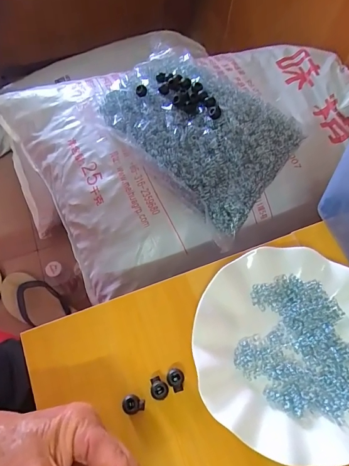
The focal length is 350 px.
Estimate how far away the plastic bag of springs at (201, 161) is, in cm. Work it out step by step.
Opposite edges: (123, 76), (250, 212)
Real span ≈ 26.4 cm
Span in the image = √((250 − 123)² + (212 − 76)²) = 186 px
Depth = focal length × real span ÷ span in the image = 350 × 26.4 ÷ 186 = 49.7 cm
